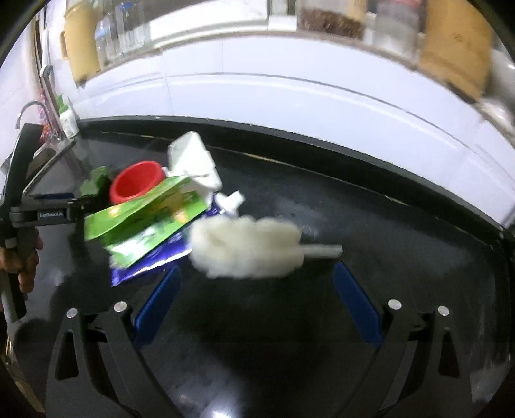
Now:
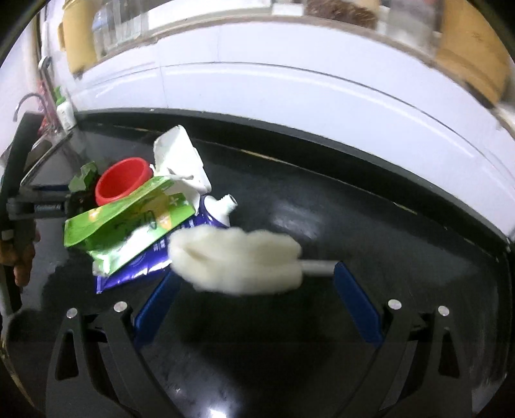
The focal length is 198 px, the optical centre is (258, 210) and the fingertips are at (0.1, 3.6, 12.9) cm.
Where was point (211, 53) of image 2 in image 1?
[215, 65]
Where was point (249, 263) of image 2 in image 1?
[258, 246]
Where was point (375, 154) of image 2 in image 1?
[367, 153]
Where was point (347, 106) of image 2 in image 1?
[339, 111]
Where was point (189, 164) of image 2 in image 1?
[202, 164]
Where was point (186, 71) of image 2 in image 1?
[191, 81]
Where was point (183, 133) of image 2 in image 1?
[196, 138]
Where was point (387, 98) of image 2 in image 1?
[375, 102]
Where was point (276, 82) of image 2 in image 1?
[275, 91]
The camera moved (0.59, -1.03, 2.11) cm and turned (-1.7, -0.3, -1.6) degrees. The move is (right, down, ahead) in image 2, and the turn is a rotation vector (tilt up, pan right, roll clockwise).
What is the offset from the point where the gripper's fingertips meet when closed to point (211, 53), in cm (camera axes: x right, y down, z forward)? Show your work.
Match in image 1: (215, 65)
Lens distortion: too large to triangulate
Depth by eye ≈ 17.6 cm
Right of the camera ≈ -5.7 cm
Down from the camera ≈ -18.8 cm
From the fingertips = (right, down, depth) - fingertips = (-5.7, -18.8, 17.6) - (0.1, 3.6, 12.9) = (-5.8, -22.4, 4.7) cm
Between the fingers? no
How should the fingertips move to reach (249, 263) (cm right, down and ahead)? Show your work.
Match in image 1: (258, 246)
Lens distortion: small
Corrected for the turn = (258, 246) rotated by (1.7, 0.3, 1.6) degrees = (258, 240)
Disparity in y = 240 - 263 = -23 px
Pixels from centre = 240 - 210 = 30 px
Depth = (focal length × move down - pixels from centre × move ahead) / disparity = (198 × (-1.03) - 30 × 2.11) / (-23) = (-203.94 - 63.3) / (-23) = -267.24 / (-23) = 11.6 cm
Right of the camera = (x - centre x) × depth / focal length = (249 - 258) × 11.6 / 198 = -0.5 cm
Down from the camera = (y - centre y) × depth / focal length = (263 - 210) × 11.6 / 198 = 3.1 cm
From the fingertips = (right, down, depth) - fingertips = (-0.5, 3.1, 11.6) - (0.1, 3.6, 12.9) = (-0.6, -0.5, -1.3) cm
Between the fingers? yes
